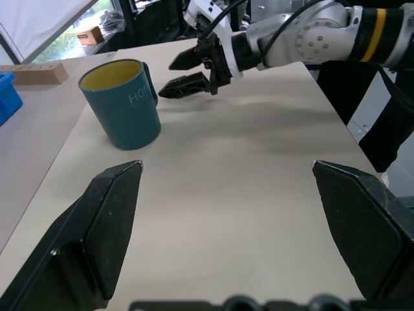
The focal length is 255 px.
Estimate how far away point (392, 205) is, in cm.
6.5
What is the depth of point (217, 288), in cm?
19.6
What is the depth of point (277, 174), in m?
0.270
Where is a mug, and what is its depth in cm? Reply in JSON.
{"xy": [122, 103], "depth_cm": 28.4}
